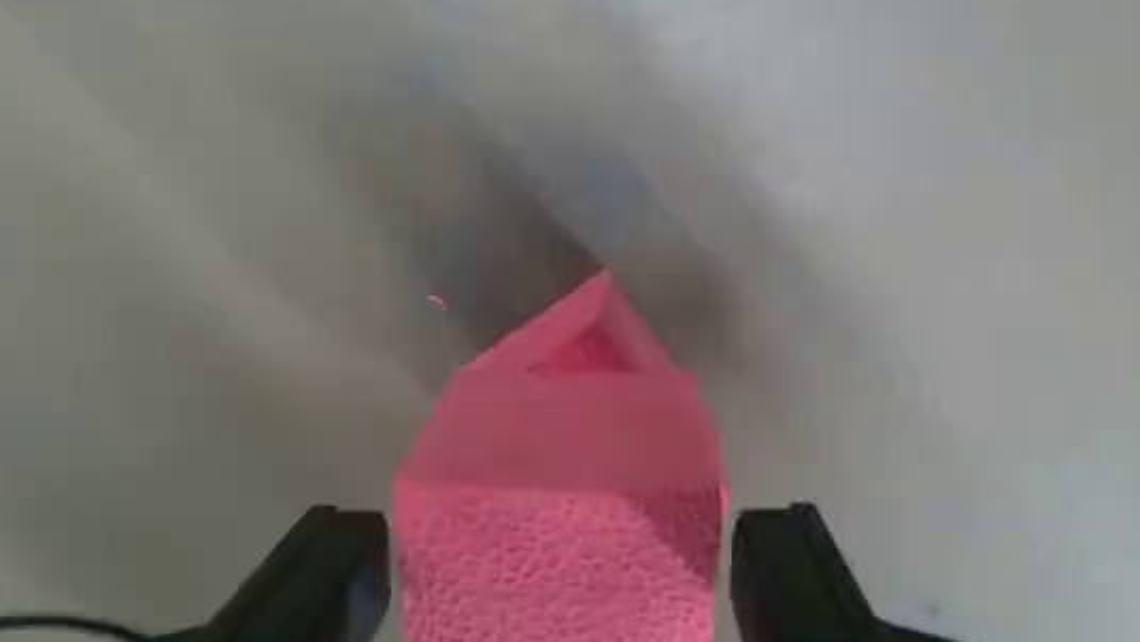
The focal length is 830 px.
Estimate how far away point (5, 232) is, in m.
0.265
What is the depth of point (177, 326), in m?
0.271
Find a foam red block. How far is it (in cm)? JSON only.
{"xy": [562, 483], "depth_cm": 14.8}
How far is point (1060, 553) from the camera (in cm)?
28.1
